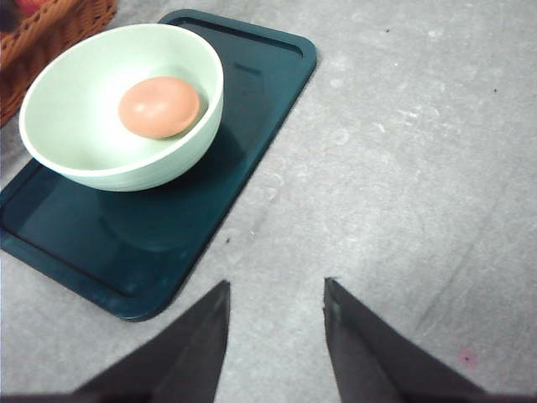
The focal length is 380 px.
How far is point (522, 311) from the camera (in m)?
0.219
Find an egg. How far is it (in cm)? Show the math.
Location: (159, 107)
Edges: (118, 107), (199, 107)
Apparent size = 199 − 118 = 81 px
True size ≈ 5.5 cm
Distance = focal length × true size / apparent size = 380 × 5.5 / 81 = 25.8 cm
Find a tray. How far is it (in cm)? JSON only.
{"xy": [123, 249], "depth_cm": 25.5}
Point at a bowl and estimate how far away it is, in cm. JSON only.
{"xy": [73, 132], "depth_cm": 26.7}
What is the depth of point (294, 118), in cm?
30.2
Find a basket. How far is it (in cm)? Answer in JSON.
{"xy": [62, 23], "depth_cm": 32.7}
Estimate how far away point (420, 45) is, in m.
0.328
